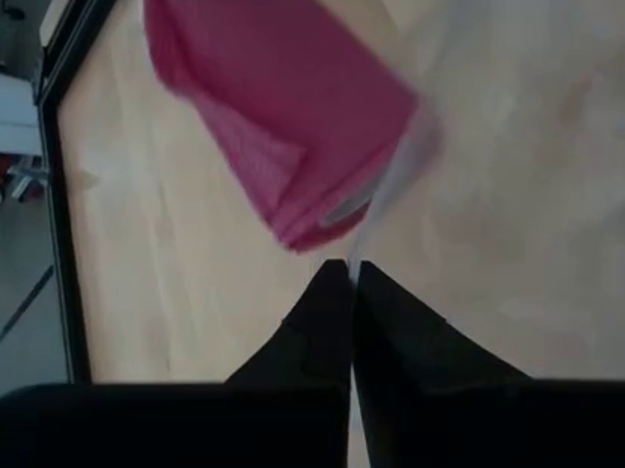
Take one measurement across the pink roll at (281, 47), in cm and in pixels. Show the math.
Real size ~ 3.9 cm
Endpoints: (198, 108), (328, 13)
Apparent size = sqrt((328 - 198)**2 + (108 - 13)**2) = 161 px
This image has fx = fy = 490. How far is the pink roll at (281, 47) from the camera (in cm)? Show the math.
Depth = focal length * real size / apparent size = 490 * 3.9 / 161 = 11.9 cm
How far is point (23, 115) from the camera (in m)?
2.478
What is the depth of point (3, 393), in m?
3.193
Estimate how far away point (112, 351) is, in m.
0.496
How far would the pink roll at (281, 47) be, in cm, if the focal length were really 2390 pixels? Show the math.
Depth = focal length * real size / apparent size = 2390 * 3.9 / 161 = 57.9 cm
